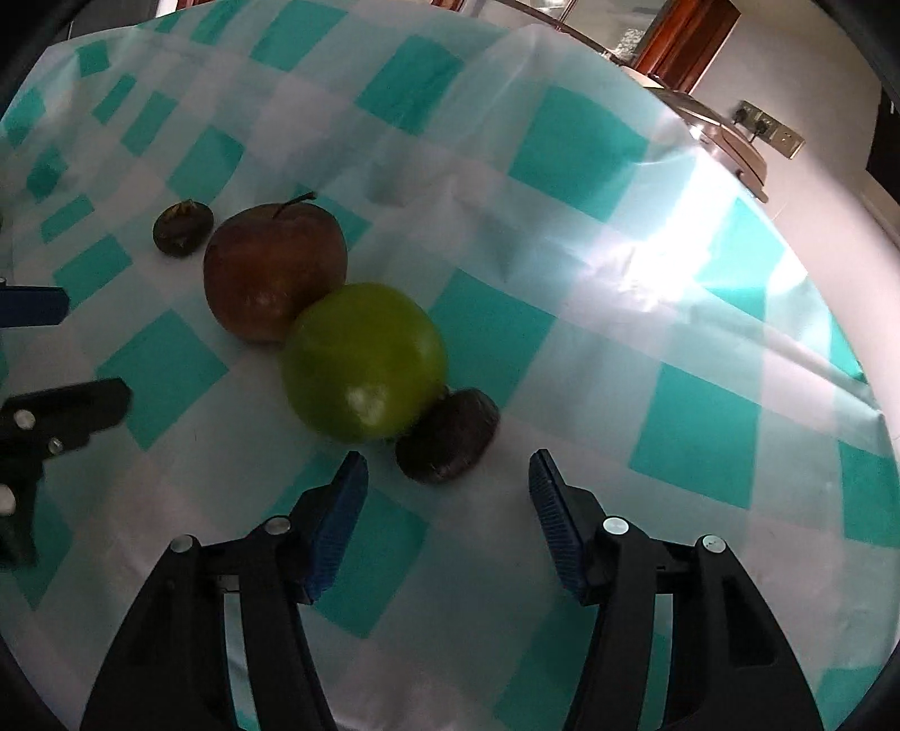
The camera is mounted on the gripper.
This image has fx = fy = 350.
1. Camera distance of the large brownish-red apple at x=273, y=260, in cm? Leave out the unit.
11.2
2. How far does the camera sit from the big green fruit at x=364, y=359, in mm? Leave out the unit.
105
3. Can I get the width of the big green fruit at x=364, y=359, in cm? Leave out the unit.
5.6
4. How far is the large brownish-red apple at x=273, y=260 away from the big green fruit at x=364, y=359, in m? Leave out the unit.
0.055
